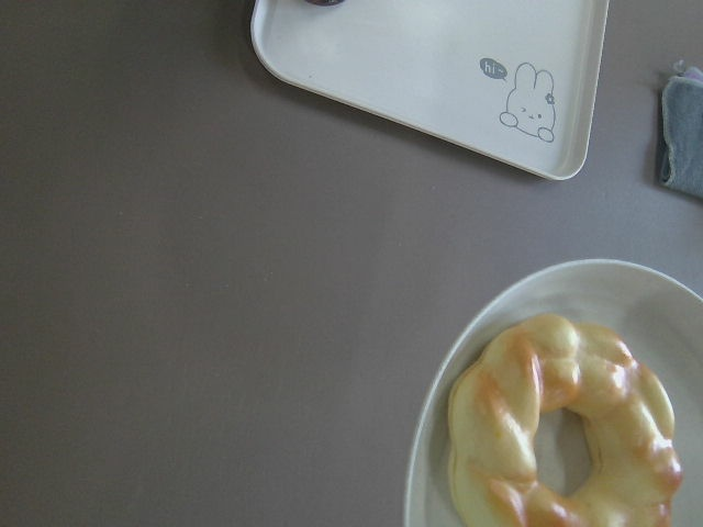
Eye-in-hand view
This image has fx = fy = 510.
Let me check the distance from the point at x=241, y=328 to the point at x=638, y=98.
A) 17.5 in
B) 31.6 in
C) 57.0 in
A

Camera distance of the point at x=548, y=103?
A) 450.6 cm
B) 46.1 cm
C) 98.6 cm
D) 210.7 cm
B

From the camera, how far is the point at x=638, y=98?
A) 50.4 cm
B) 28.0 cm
A

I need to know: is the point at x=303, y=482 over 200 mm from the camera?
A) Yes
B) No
A

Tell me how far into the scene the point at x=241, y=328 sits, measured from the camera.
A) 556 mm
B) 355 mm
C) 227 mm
B

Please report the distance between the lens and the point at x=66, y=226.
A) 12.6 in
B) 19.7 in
A

